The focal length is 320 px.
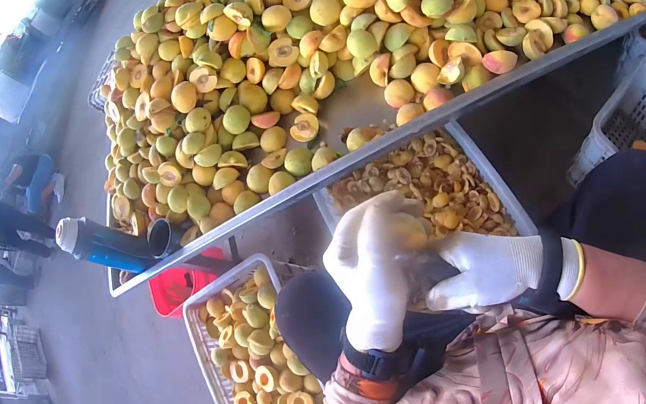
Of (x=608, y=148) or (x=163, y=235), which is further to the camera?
(x=163, y=235)

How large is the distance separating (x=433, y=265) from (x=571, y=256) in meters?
0.133

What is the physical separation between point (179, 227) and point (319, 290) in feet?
1.620

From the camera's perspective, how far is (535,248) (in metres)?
0.245

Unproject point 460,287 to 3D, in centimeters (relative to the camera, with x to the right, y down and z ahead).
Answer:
(12.0, 7.7, 26.0)

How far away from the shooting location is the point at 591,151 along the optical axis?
20.57 inches

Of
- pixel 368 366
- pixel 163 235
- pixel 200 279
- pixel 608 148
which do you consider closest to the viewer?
pixel 368 366

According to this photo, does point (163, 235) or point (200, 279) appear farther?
point (200, 279)

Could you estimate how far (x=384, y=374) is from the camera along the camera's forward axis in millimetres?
293

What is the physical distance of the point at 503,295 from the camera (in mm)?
246

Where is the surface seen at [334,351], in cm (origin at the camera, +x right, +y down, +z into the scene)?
(1.0, 18.5, 36.9)

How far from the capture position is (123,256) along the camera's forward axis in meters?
0.645

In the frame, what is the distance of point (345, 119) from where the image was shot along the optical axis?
663 mm

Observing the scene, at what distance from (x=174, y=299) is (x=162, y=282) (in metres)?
0.072

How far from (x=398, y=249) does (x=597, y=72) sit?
3.172 ft

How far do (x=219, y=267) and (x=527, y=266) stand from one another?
964 mm

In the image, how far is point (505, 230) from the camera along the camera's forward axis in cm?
60.0

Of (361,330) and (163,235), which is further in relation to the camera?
(163,235)

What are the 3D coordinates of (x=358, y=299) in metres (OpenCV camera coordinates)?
(0.032, 0.093, 0.296)

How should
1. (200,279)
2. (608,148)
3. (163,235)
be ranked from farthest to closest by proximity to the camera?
(200,279) → (163,235) → (608,148)

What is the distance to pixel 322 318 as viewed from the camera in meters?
0.378

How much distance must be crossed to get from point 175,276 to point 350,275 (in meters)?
0.975

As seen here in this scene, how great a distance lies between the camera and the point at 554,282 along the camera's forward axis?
0.757 ft
